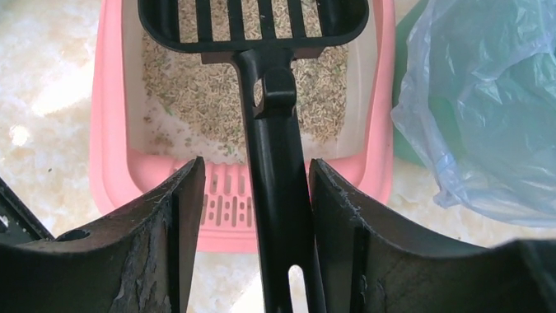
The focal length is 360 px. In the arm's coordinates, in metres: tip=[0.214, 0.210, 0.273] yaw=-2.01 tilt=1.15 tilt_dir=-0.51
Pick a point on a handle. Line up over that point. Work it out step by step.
Handle: at (272, 129)
Spot straight below the gripper: (256, 166)
Error right in the picture: about 0.002 m
Error up in the picture: about 0.010 m
Picture right, in the arm's axes = (cos(yaw), sin(yaw)) = (cos(-2.01), sin(-2.01)) = (-0.425, -0.905)
Picture up, in the arm's axes = (-sin(yaw), cos(yaw)) = (0.905, -0.425)
Move = error right * picture right + error up * picture up = 0.002 * (-0.425, -0.905) + 0.010 * (0.905, -0.425) = (0.008, -0.006) m
New position = tip + move = (0.214, 0.210) + (0.008, -0.006) = (0.222, 0.204) m
Length of the move = sqrt(0.008^2 + (-0.006)^2) = 0.010 m
Lined up already (within 0.02 m)? 0.010 < 0.02, so yes
